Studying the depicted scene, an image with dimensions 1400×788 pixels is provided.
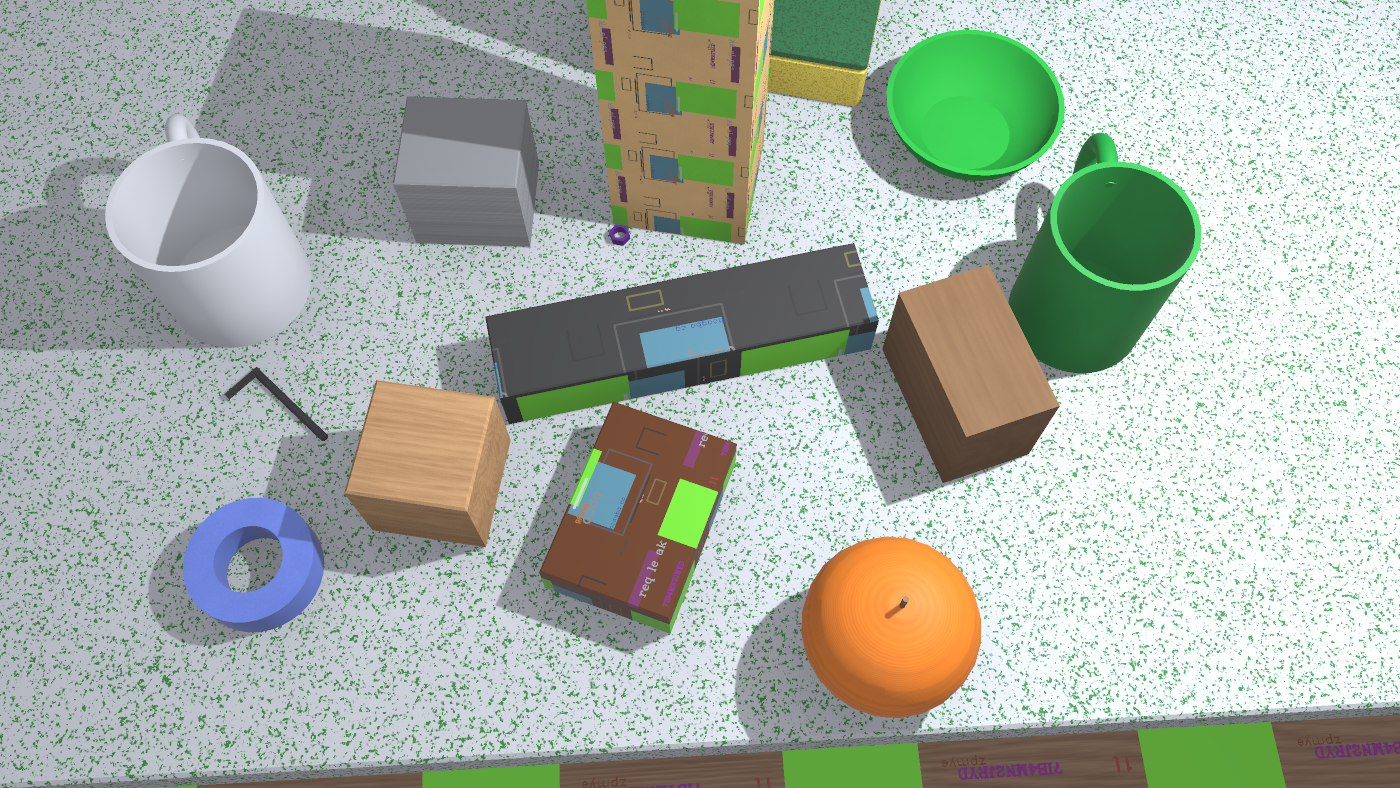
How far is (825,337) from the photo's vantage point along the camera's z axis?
2.064 ft

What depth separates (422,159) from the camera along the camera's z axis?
0.634 m

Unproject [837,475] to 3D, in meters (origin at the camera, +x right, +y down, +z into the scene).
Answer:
(0.068, 0.040, 0.628)

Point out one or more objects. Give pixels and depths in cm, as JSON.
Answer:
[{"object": "mug", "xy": [199, 221], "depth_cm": 66.6}, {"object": "box", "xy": [681, 333], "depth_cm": 62.1}]

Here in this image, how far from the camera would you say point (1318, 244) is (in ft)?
2.232

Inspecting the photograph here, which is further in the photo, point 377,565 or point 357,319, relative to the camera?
point 357,319

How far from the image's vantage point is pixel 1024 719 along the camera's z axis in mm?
580

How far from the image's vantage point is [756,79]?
56.5cm

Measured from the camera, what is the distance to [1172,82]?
0.723 meters

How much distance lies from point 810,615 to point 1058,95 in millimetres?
321

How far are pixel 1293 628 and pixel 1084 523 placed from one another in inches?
4.14

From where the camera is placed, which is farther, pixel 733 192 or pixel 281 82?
pixel 281 82

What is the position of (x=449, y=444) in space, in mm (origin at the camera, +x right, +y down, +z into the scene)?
(-113, 23, 574)

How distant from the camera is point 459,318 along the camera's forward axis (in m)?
0.663

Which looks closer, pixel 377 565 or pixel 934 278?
pixel 377 565

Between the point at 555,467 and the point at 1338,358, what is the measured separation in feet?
1.323

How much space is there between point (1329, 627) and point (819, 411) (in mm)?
259

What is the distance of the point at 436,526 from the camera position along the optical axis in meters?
0.592
